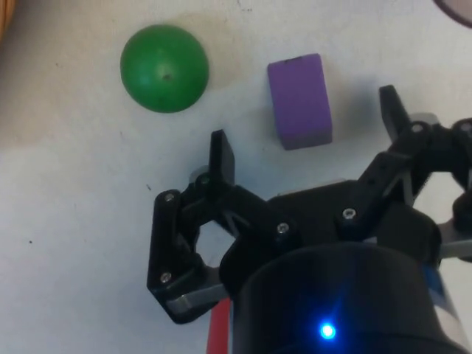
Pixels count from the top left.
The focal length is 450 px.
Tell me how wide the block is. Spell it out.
one inch

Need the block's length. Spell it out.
two inches

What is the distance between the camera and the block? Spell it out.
nine inches

